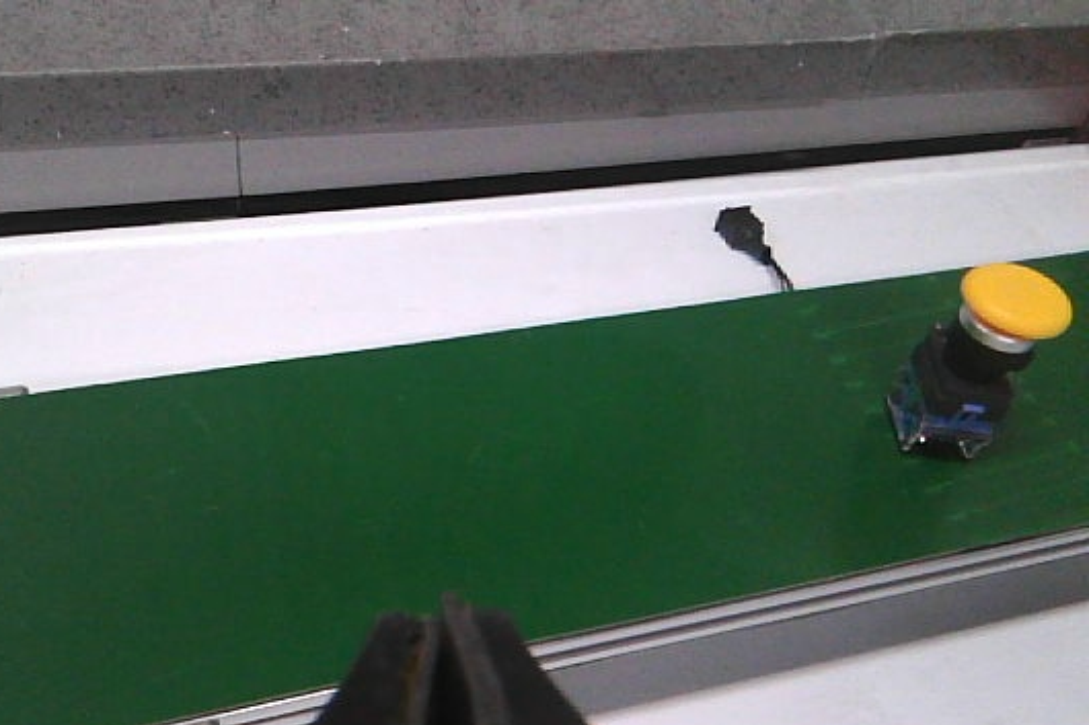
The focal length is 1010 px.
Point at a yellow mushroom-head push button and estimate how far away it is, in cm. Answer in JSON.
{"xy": [950, 399], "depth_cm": 38.4}
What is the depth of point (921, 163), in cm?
67.3
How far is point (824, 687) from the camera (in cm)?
41.7
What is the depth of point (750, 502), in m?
0.387
